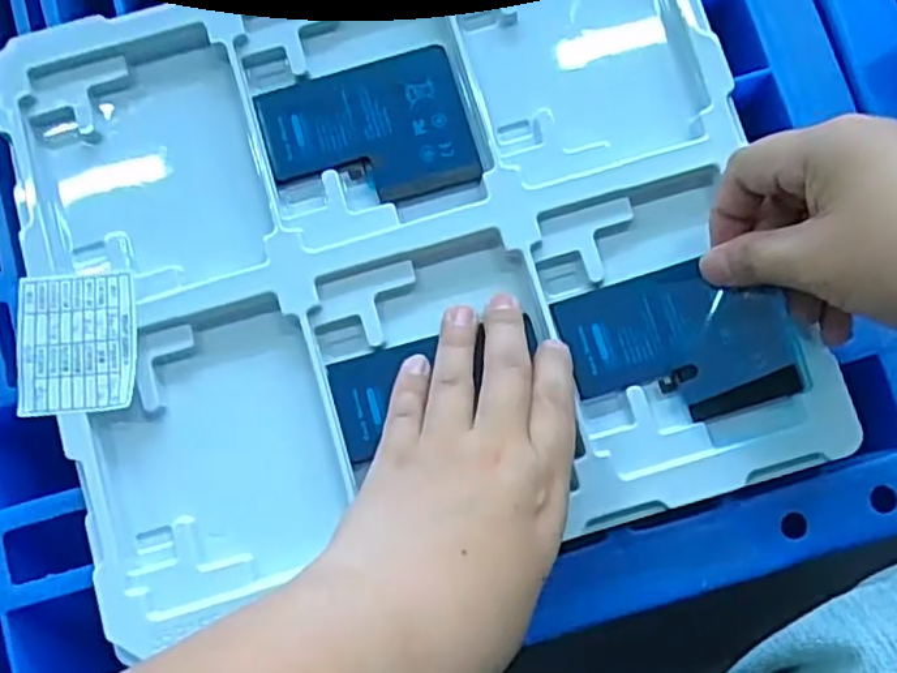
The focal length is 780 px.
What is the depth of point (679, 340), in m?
0.332
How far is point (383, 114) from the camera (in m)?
0.344
